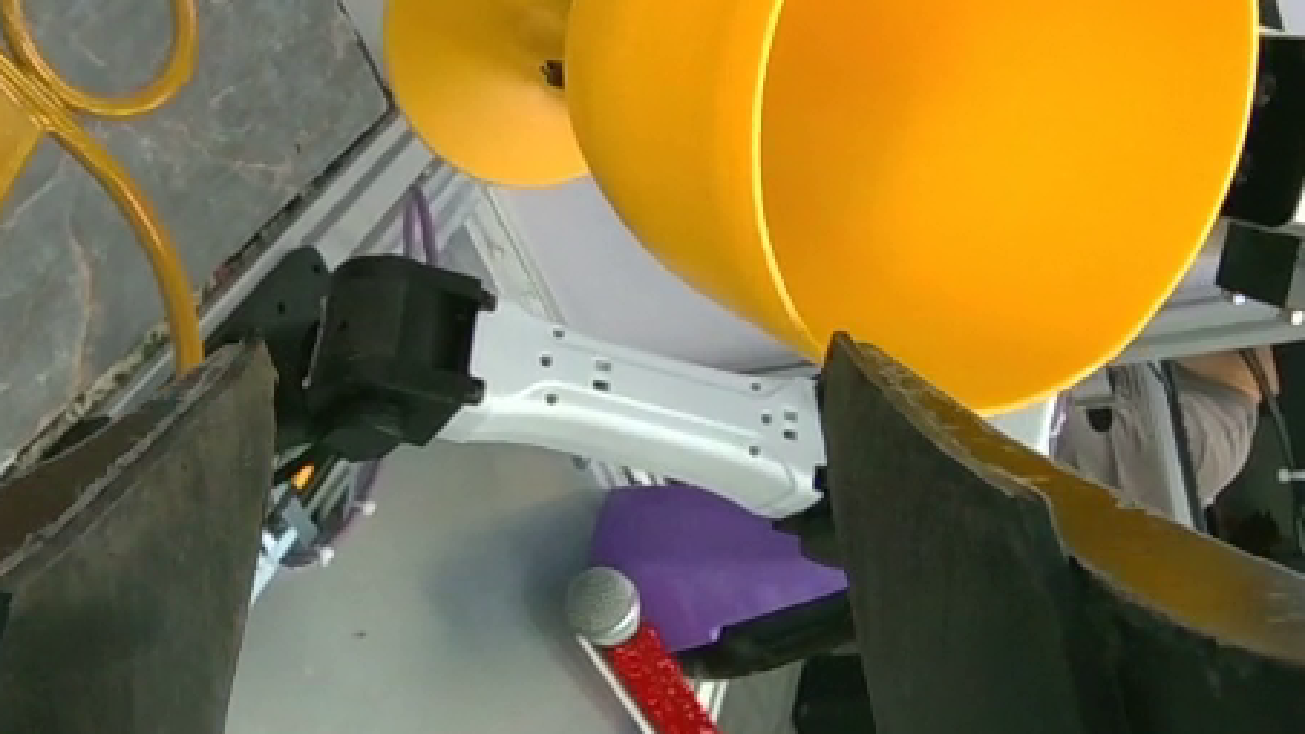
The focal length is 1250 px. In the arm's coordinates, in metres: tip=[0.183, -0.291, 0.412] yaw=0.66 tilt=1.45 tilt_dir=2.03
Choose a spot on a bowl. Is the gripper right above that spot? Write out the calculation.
Bowl: at (937, 59)
Spot straight below the gripper: left of the image
Error right in the image ≈ 0.058 m
Error up in the image ≈ 0.061 m
Image right, in the arm's axes = (cos(yaw), sin(yaw)) = (cos(0.66), sin(0.66)) = (0.790, 0.613)
Image up, in the arm's axes = (-sin(yaw), cos(yaw)) = (-0.613, 0.790)
Move = error right × image right + error up × image up = 0.058 × (0.790, 0.613) + 0.061 × (-0.613, 0.790) = (0.008, 0.084) m
New position = tip + move = (0.183, -0.291) + (0.008, 0.084) = (0.191, -0.207) m
Length of the move = √(0.008² + 0.084²) = 0.084 m
Lined up (within 0.02 m)? 0.084 ≥ 0.02, so no
